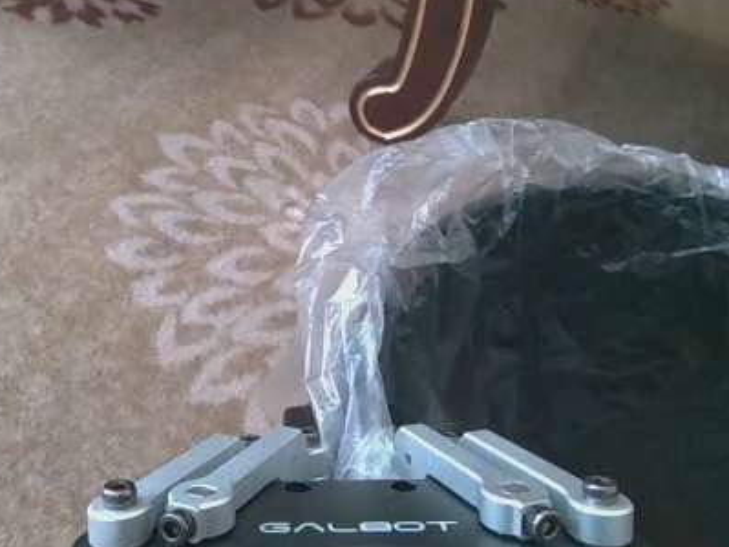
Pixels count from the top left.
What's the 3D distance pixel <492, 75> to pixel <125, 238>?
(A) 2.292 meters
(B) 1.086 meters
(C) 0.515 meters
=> (C)
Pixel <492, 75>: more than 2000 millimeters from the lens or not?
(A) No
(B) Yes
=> (A)
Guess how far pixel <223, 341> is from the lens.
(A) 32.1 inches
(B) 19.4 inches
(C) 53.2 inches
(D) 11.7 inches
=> (B)
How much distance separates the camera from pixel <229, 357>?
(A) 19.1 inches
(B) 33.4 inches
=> (A)
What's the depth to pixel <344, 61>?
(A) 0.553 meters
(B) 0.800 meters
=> (B)
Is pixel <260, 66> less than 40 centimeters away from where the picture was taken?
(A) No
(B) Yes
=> (A)
